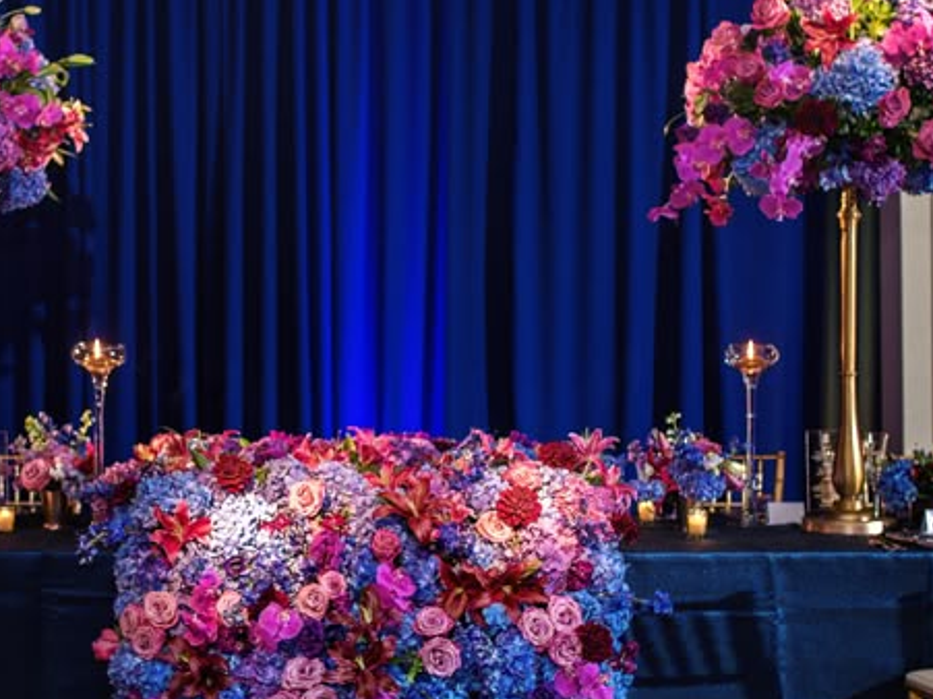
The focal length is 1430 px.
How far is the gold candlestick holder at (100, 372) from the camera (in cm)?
348.0
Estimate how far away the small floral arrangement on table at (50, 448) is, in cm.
333.4
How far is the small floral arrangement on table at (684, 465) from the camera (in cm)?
321.9
